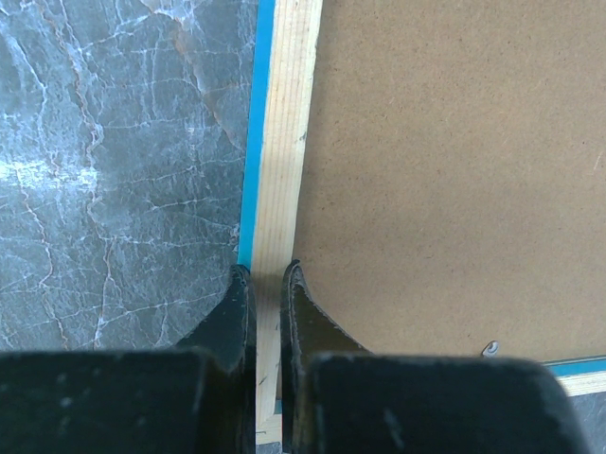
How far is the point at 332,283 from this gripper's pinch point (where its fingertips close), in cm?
3.2

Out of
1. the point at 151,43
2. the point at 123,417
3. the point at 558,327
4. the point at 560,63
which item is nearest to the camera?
the point at 123,417

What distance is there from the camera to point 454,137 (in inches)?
6.58

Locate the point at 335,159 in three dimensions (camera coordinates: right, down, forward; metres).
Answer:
(0.012, -0.025, 0.152)

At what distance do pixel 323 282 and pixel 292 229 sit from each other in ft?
0.102

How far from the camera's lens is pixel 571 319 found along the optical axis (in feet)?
0.748

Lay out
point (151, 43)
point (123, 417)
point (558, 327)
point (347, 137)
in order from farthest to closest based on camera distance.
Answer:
point (558, 327), point (347, 137), point (151, 43), point (123, 417)

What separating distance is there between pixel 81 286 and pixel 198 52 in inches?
3.54

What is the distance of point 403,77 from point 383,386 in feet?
0.456

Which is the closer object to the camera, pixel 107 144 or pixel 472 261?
pixel 107 144

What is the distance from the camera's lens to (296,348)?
7.7cm

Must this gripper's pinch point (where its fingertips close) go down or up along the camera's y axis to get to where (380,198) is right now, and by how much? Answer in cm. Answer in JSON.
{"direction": "up", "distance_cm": 2.9}

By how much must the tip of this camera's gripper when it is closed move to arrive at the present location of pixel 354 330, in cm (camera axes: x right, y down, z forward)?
(3.4, 2.8, 3.0)

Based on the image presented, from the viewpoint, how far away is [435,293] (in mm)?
189

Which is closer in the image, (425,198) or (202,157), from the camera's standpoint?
(202,157)

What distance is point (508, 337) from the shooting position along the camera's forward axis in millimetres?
216

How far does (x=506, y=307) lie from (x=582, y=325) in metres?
0.060

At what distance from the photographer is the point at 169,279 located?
0.150 meters

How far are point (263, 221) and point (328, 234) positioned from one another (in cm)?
2.9

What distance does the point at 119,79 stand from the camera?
4.88 inches

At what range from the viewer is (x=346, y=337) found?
0.084 m

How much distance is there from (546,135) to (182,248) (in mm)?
160

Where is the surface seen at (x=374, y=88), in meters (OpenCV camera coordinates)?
(0.025, -0.050, 0.149)

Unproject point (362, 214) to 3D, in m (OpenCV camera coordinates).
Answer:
(0.023, -0.005, 0.164)

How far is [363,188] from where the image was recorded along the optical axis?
16.0cm

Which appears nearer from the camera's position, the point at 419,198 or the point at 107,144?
the point at 107,144

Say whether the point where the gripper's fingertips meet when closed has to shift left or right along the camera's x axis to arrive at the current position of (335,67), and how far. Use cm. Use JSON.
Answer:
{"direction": "right", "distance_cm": 2.3}
